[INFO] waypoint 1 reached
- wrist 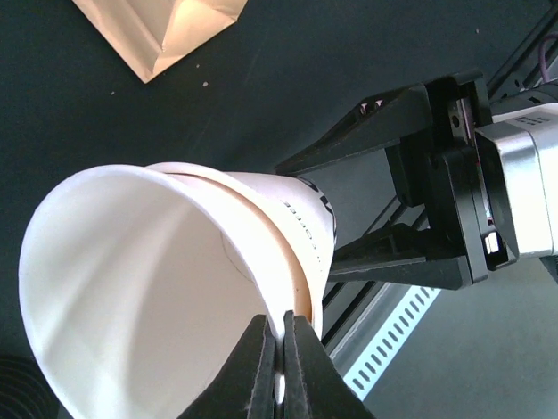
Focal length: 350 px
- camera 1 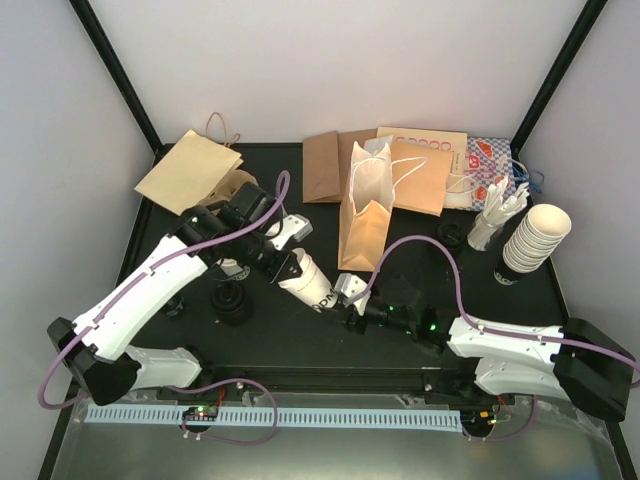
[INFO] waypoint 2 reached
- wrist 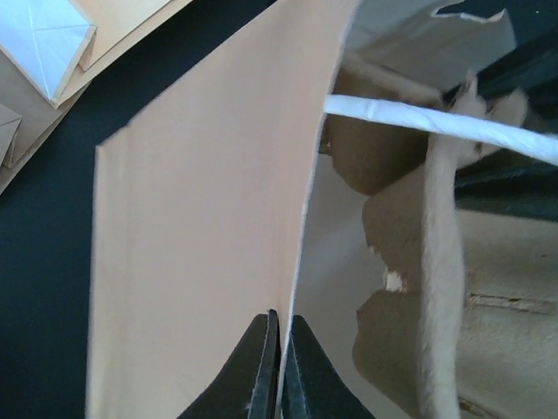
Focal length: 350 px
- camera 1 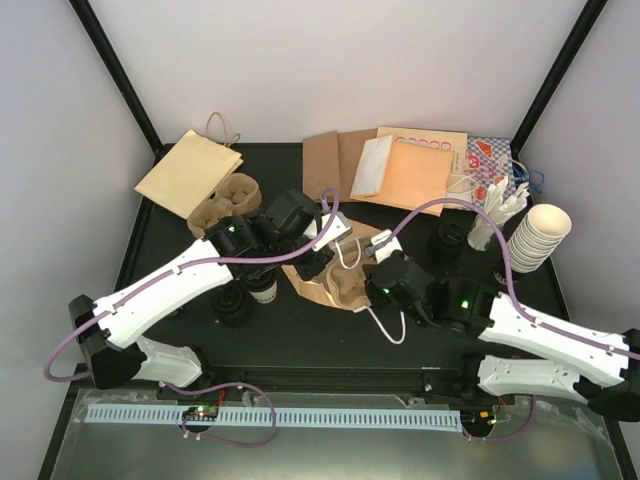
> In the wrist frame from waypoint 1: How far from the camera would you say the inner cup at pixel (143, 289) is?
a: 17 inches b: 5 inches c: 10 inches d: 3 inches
b
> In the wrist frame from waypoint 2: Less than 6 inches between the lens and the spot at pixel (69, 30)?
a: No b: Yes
a
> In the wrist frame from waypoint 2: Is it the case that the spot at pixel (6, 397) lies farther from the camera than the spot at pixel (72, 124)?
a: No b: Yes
a
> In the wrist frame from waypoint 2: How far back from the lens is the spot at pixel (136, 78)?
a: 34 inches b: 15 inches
b
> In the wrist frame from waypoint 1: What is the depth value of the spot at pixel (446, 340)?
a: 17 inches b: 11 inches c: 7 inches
a
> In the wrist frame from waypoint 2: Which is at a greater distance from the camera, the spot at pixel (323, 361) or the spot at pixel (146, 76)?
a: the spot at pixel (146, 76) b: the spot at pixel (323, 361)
a
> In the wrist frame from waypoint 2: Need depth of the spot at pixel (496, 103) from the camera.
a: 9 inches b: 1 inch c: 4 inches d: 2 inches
c
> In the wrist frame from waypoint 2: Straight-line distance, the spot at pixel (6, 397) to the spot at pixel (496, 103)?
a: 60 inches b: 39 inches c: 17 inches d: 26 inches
c
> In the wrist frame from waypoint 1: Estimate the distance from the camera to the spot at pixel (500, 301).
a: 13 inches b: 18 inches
b
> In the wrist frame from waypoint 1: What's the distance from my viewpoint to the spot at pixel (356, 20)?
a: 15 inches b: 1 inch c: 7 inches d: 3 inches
a
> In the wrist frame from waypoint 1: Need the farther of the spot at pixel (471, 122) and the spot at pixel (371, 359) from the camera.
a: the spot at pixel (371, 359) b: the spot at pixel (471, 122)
a
